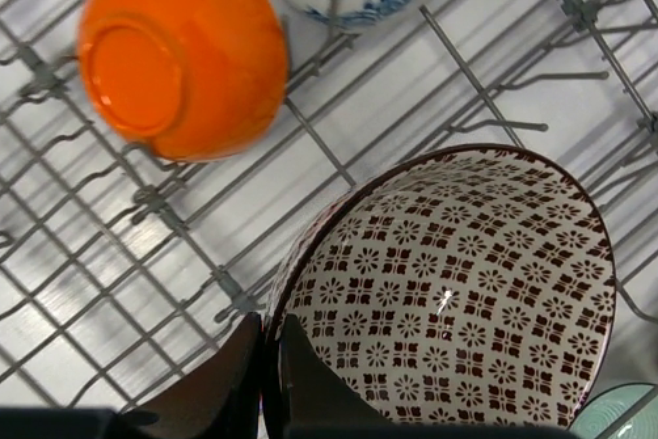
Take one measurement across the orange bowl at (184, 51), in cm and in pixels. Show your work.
Physical size ≈ 10.3 cm
Edge pixels: (77, 53), (287, 53)
Size in the image = 287 − 77 = 210 px
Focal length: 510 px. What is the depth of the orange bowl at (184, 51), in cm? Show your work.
Distance from the camera = focal length × physical size ÷ size in the image = 510 × 10.3 ÷ 210 = 25.0 cm
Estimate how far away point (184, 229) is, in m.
0.339
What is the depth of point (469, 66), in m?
0.358
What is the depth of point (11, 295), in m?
0.361
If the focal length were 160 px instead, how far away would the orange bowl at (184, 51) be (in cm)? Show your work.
Distance from the camera = focal length × physical size ÷ size in the image = 160 × 10.3 ÷ 210 = 7.8 cm
